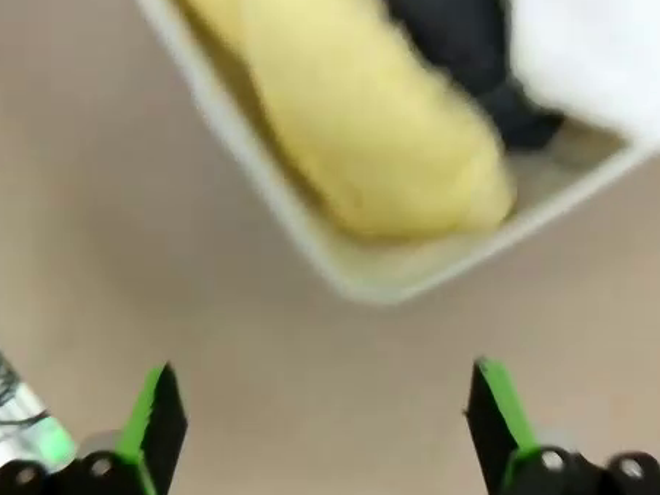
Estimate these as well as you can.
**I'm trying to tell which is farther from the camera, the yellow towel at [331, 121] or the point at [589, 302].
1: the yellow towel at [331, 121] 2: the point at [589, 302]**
2: the point at [589, 302]

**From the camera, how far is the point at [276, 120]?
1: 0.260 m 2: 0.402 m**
1: 0.260 m

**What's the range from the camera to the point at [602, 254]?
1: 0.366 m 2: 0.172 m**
1: 0.366 m

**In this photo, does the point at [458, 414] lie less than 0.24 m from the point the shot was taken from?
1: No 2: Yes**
1: No

